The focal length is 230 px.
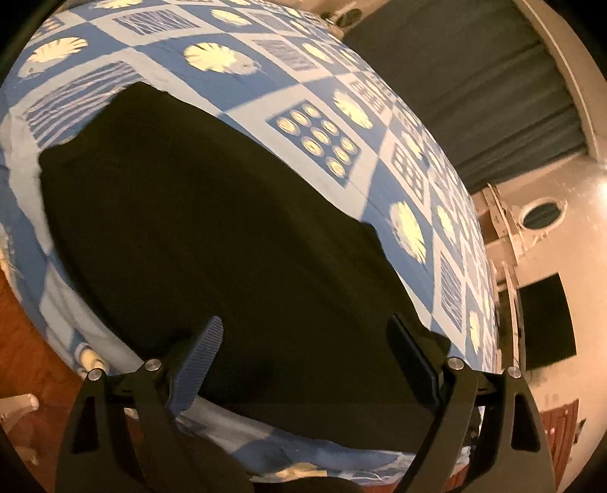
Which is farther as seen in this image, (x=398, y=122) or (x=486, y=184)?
(x=486, y=184)

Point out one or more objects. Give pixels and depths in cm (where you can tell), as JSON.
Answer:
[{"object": "reddish-brown wooden floor", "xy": [23, 341]}, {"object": "grey pleated curtain", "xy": [474, 95]}, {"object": "blue-and-white printed cotton-like bedsheet", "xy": [288, 91], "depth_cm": 34.0}]

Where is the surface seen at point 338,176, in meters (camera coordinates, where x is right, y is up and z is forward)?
(0.050, 0.111, 0.320)

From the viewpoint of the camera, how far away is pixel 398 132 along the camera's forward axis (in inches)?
25.58

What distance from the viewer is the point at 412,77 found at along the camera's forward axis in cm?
189.4

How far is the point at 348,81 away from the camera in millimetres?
584

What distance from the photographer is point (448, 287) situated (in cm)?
45.9

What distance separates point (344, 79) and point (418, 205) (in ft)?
1.509

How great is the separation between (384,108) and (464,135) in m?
2.405

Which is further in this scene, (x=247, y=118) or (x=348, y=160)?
(x=348, y=160)

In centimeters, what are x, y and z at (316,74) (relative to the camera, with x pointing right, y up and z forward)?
(3.2, 44.4, 45.4)

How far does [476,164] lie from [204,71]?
3.272m

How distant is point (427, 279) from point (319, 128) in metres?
0.330

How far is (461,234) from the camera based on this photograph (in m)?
0.718

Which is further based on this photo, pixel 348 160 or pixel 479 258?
pixel 479 258

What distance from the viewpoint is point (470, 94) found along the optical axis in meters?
1.696

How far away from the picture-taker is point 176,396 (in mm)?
55

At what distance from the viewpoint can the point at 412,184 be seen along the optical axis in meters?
0.525
